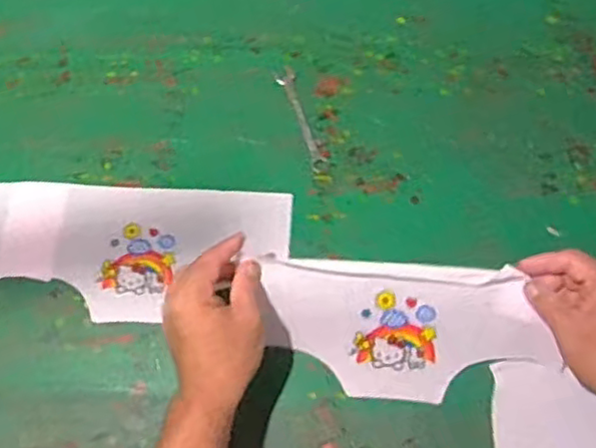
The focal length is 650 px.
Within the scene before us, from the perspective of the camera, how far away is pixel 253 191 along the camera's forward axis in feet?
2.364

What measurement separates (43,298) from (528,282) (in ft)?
1.595

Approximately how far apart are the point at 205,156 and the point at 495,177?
32.6 centimetres

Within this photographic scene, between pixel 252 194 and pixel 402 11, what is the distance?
1.045 ft

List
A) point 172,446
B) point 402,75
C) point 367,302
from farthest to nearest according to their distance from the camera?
point 402,75
point 367,302
point 172,446

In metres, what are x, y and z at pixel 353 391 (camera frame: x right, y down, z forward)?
(0.053, 0.163, 0.631)

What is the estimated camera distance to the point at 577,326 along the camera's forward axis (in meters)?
0.548

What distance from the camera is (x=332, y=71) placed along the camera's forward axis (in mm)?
785

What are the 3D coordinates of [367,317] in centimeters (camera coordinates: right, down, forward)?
(6.6, 9.0, 62.6)

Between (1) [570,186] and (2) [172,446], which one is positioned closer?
(2) [172,446]

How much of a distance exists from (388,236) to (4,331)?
1.363 feet

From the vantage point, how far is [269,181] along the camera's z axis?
726 millimetres

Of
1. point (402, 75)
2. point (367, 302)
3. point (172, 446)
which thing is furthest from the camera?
point (402, 75)

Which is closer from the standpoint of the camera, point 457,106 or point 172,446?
point 172,446

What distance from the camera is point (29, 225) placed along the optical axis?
2.316 ft

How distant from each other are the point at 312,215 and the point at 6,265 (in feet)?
1.101

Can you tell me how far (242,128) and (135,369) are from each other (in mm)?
294

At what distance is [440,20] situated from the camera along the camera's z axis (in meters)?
0.819

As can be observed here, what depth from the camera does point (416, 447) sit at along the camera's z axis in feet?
2.003

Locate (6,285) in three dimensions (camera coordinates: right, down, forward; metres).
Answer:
(-0.312, 0.065, 0.683)

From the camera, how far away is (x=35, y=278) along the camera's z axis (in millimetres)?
684

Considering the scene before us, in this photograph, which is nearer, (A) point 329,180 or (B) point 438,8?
(A) point 329,180

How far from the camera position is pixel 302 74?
0.779 meters
